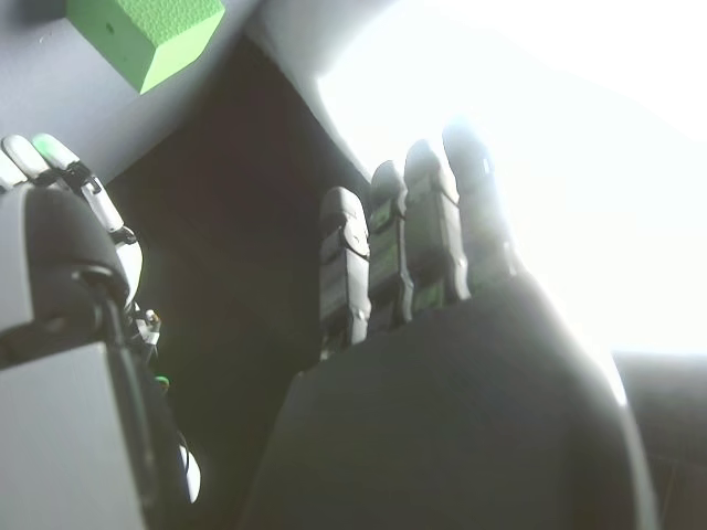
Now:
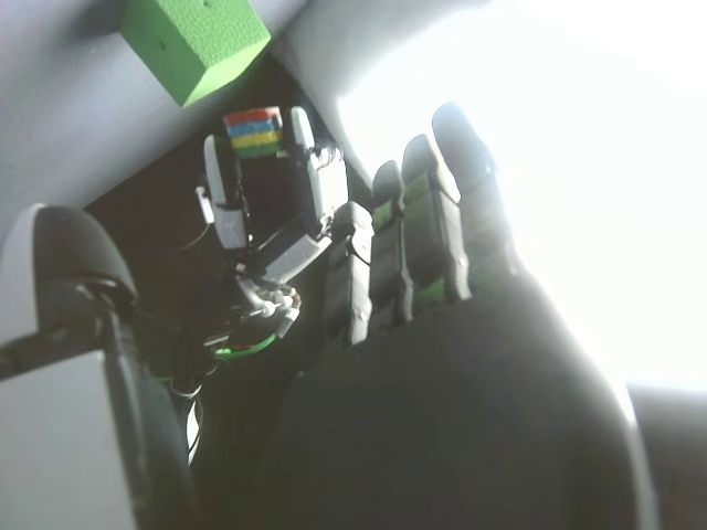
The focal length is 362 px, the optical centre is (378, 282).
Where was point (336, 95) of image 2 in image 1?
[315, 75]
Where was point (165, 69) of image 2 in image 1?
[116, 53]
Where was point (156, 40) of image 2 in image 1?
[102, 22]
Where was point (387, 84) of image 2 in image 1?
[366, 59]
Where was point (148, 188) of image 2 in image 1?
[136, 187]
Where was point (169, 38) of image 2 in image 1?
[115, 18]
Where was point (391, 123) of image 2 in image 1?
[374, 100]
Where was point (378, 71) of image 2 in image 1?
[356, 46]
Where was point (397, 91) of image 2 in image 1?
[377, 66]
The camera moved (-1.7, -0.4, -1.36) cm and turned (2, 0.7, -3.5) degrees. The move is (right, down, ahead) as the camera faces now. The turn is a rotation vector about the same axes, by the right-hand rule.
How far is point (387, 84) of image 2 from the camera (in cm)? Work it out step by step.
Same point in image 1: (366, 59)
Lens distortion: small
Corrected for the turn = (366, 59) rotated by (-2, -0.7, 3.5) degrees = (375, 76)
Disparity in x = 375 − 387 = -12 px
Pixels from centre = 375 − 378 = -3 px
Depth = (focal length × move right − pixels from centre × move ahead) / disparity = (362 × (-1.7) − (-3) × (-1.36)) / (-12) = (-615.4 − 4.08) / (-12) = -619.48 / (-12) = 51.6 cm
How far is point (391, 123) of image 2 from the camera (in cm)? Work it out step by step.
Same point in image 1: (374, 100)
Lens distortion: small
Corrected for the turn = (374, 100) rotated by (-2, -0.7, 3.5) degrees = (380, 116)
Disparity in x = 380 − 391 = -11 px
Pixels from centre = 380 − 378 = 2 px
Depth = (focal length × move right − pixels from centre × move ahead) / disparity = (362 × (-1.7) − 2 × (-1.36)) / (-11) = (-615.4 − (-2.72)) / (-11) = -612.68 / (-11) = 55.7 cm
